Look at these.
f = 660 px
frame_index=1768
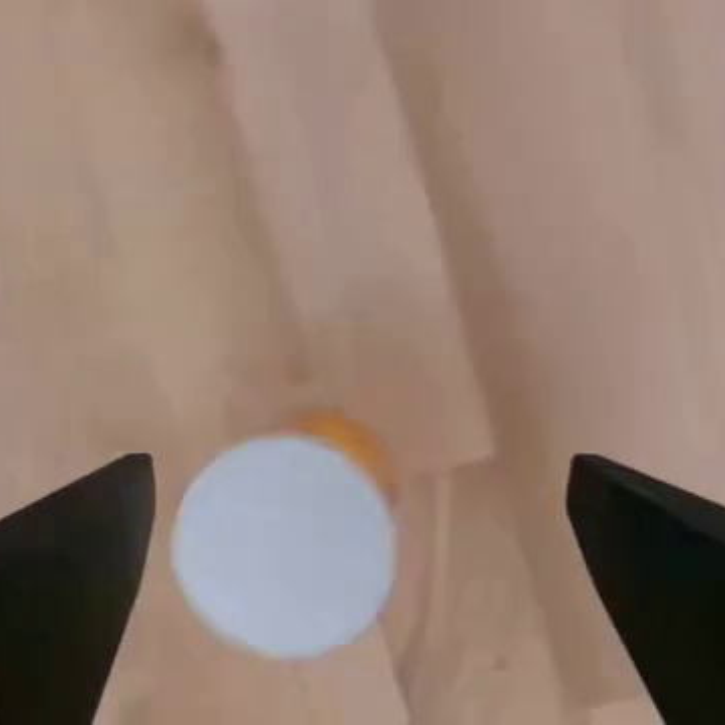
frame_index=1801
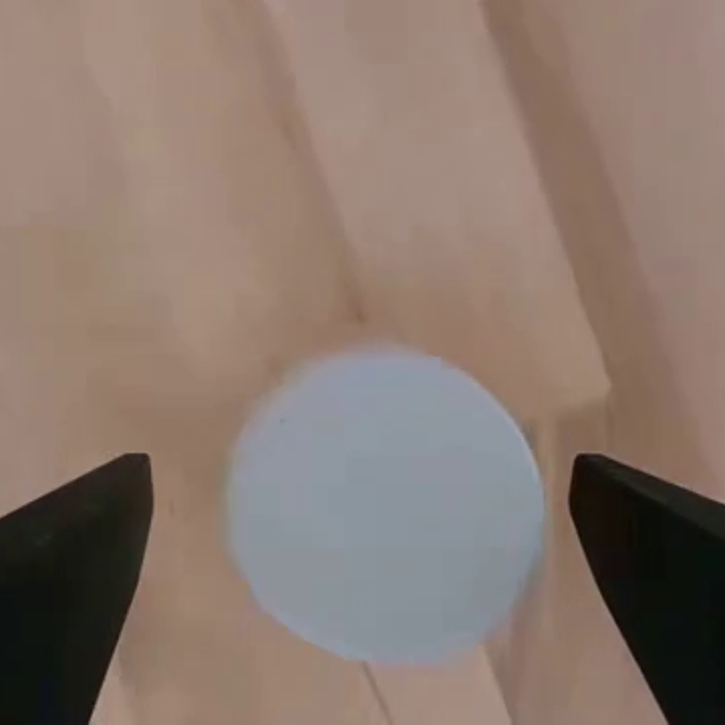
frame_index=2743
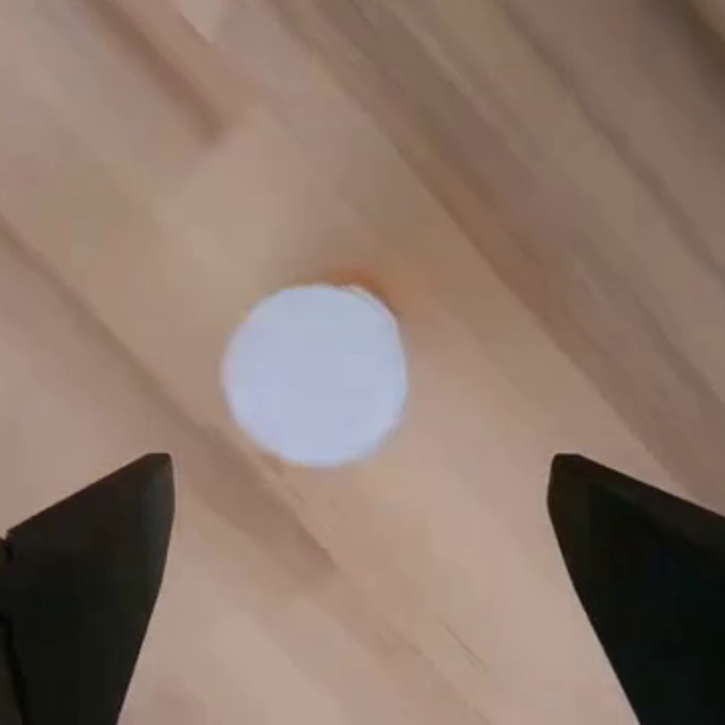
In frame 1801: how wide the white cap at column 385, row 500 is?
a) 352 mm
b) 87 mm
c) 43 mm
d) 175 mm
c
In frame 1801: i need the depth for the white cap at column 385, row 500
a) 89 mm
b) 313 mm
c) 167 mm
a
